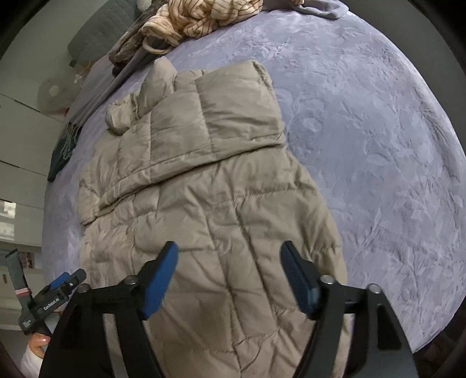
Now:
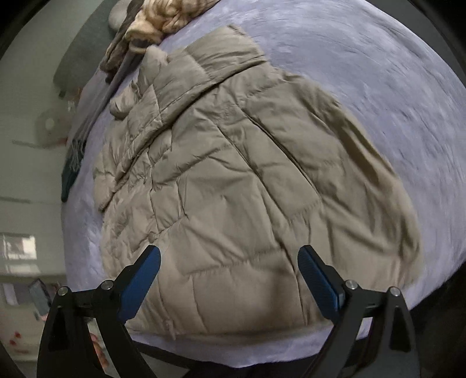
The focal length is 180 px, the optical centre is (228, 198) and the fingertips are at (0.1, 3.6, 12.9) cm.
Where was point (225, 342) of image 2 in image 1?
out of view
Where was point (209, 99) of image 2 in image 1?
[204, 180]
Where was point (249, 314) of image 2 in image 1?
out of view
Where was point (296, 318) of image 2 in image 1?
out of view
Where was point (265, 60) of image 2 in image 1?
[282, 143]
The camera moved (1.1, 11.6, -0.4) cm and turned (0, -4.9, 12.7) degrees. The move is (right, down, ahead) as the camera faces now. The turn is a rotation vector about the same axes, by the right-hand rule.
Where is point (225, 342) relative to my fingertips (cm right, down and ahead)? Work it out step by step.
Same point in image 1: out of view, so can't triangulate
Depth by eye ≈ 13.8 cm
Right of the camera ≈ -0.3 cm
Down from the camera ≈ 14.6 cm
Offset = (right, down, depth) − fingertips = (-0.3, 14.6, 13.8) − (0.1, 3.6, 12.9) = (-0.4, 11.0, 0.9) cm
If I closed now, would that point be between the fingertips? no
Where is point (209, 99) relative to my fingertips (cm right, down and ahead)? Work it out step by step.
Same point in image 1: (204, 180)
Lens distortion: too large to triangulate
Depth by eye ≈ 21.5 cm
Right of the camera ≈ -2.6 cm
Down from the camera ≈ -13.3 cm
Offset = (right, down, depth) − fingertips = (-2.6, -13.3, 21.5) − (0.1, 3.6, 12.9) = (-2.7, -16.9, 8.6) cm
If I closed now, would that point be between the fingertips? no
